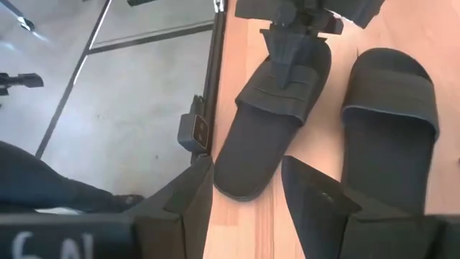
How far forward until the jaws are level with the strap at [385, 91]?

Around 7.0 in forward.

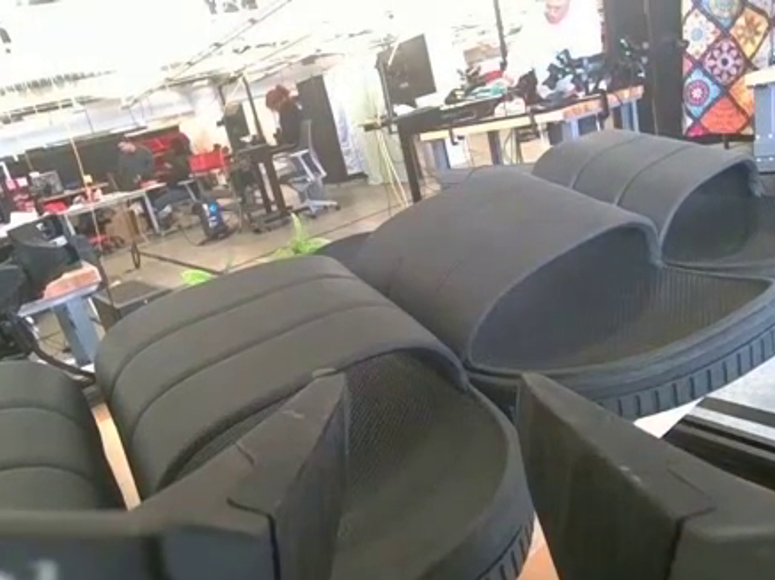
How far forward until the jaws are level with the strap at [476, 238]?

Around 4.2 in forward.

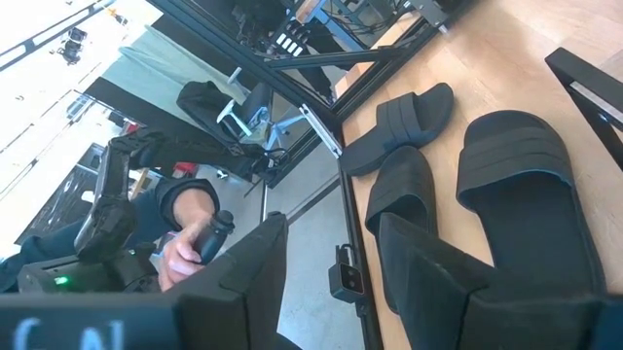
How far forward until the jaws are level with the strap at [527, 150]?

Around 8.6 in forward.

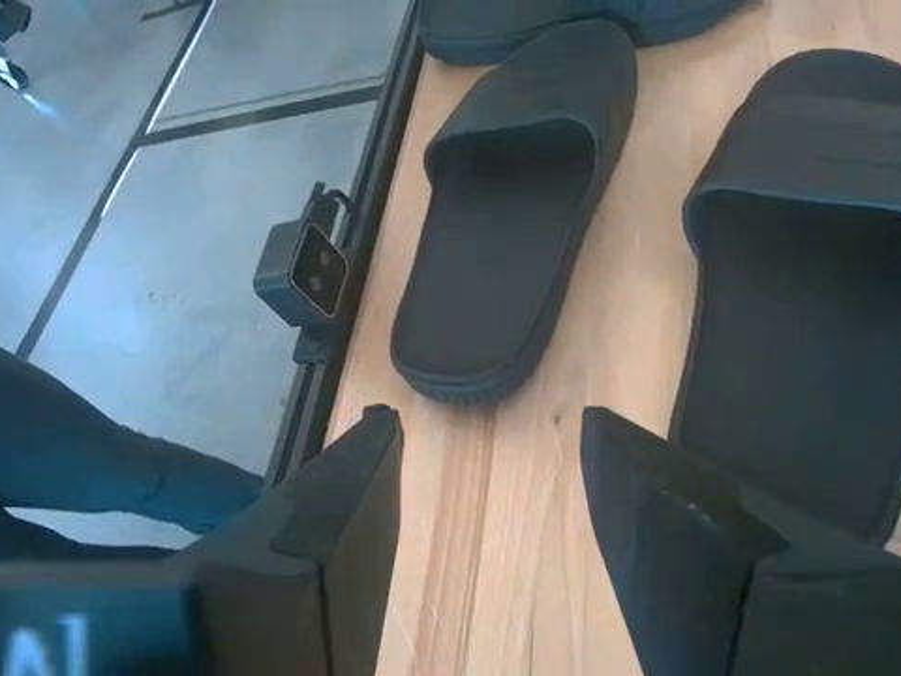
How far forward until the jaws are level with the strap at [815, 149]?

Around 6.5 in forward.

